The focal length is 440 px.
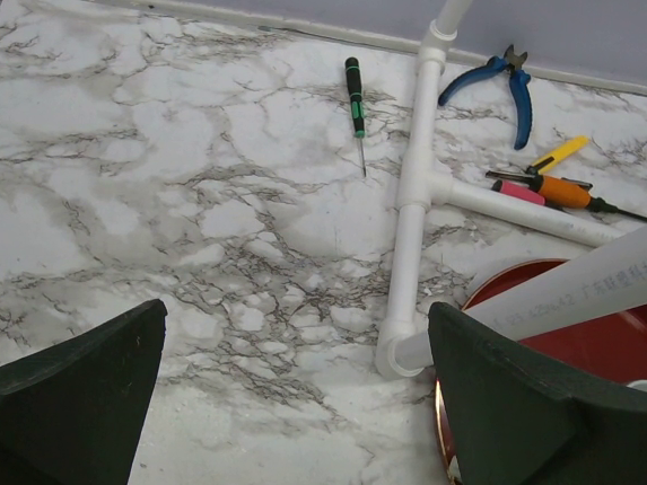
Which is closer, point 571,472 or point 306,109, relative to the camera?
point 571,472

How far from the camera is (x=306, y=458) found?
0.353 metres

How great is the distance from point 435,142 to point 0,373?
48.5 centimetres

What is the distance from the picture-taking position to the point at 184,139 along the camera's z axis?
448mm

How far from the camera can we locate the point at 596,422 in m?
0.061

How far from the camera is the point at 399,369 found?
13.71 inches

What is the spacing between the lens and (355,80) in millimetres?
505

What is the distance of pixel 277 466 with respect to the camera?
1.137 ft

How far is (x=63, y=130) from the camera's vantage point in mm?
426

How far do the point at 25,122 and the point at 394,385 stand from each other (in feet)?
1.405

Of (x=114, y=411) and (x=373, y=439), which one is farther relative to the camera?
(x=373, y=439)

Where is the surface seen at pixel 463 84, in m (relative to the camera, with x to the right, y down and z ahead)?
(0.169, -0.191, 0.539)

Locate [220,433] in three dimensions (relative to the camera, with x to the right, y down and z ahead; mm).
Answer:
(-83, 154, 348)

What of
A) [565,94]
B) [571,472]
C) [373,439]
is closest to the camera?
[571,472]

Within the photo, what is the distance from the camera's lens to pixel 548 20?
1.779 feet

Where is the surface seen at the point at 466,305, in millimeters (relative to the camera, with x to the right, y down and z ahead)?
(131, 57, 404)

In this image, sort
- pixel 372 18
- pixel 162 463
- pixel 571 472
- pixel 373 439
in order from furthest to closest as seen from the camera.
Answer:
pixel 372 18, pixel 373 439, pixel 162 463, pixel 571 472

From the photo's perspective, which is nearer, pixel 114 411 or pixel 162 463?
pixel 114 411

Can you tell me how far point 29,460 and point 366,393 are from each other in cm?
33.2

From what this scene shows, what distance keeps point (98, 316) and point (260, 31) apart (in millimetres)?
369

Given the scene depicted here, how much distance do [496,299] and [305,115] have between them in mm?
332

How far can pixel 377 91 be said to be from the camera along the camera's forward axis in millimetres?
521

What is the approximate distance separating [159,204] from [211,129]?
0.100 metres
